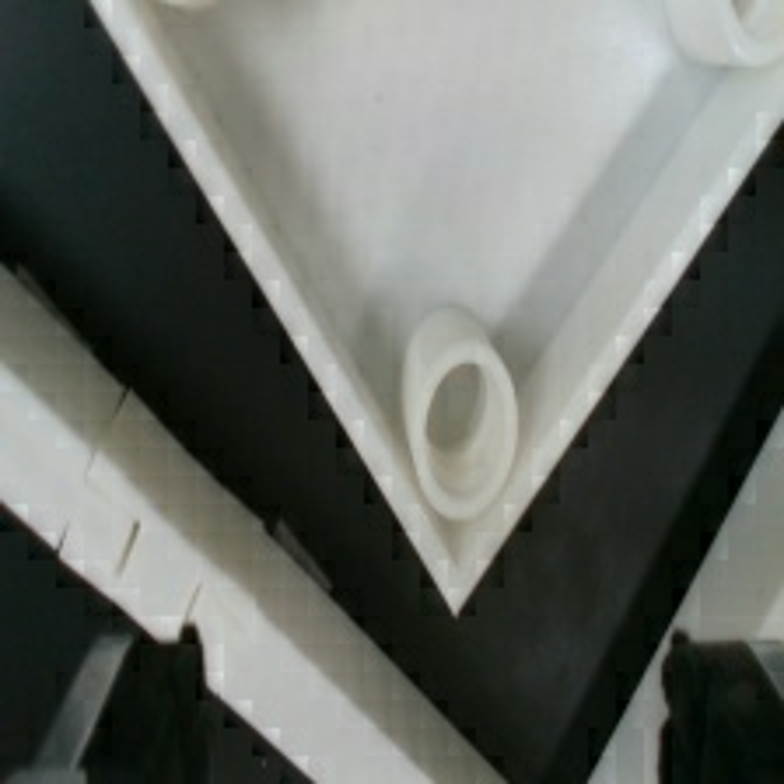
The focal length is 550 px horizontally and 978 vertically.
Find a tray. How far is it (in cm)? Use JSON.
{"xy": [547, 173], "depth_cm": 18.0}
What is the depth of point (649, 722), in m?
0.221
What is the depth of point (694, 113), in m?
0.183
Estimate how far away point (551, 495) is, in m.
0.204
